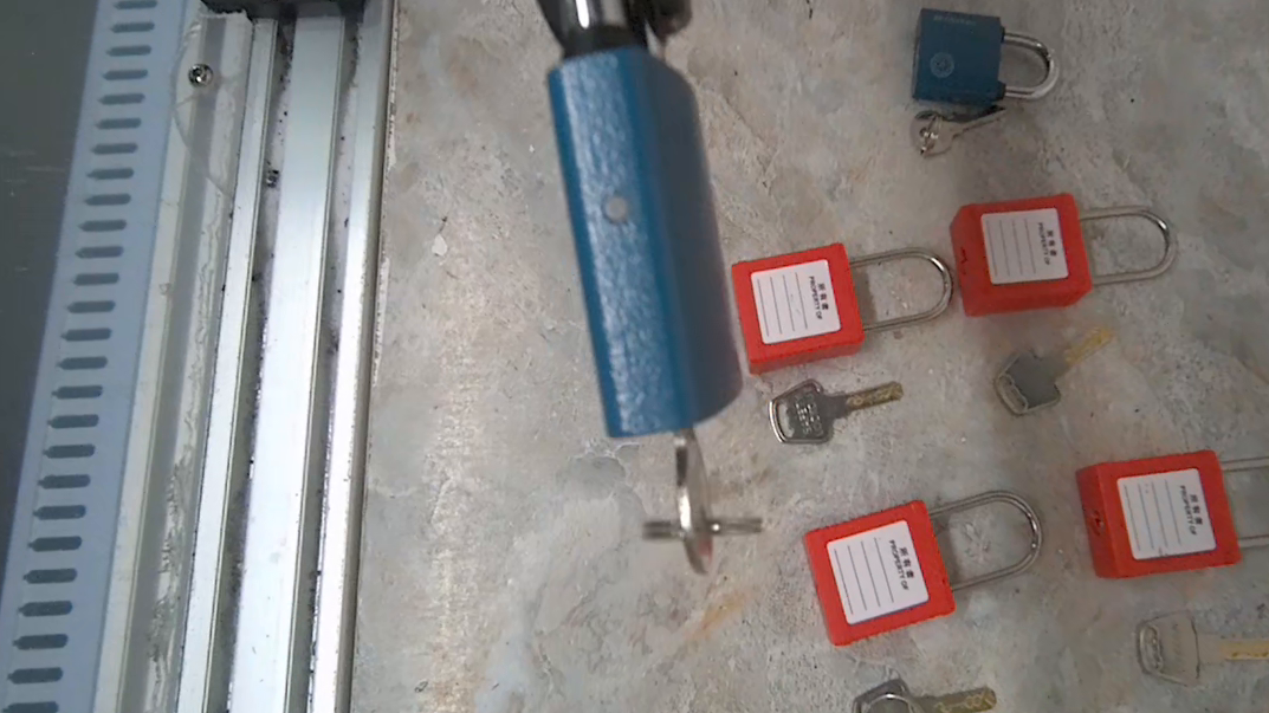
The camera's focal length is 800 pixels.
- Test: the small blue padlock @ (x=959, y=41) width greater than 7 centimetres?
(a) Yes (b) No
- (b)
- Let me know the depth of the red padlock @ (x=1023, y=248).
(a) 31 centimetres (b) 20 centimetres
- (a)
